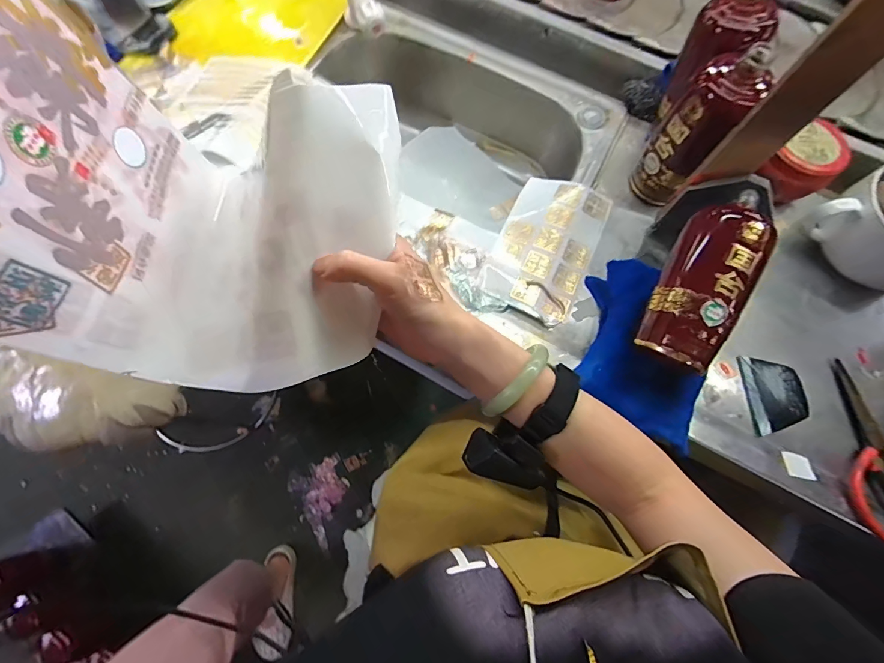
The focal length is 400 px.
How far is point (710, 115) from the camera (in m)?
0.437
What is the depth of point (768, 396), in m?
0.463
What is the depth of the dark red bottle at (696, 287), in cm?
39.9
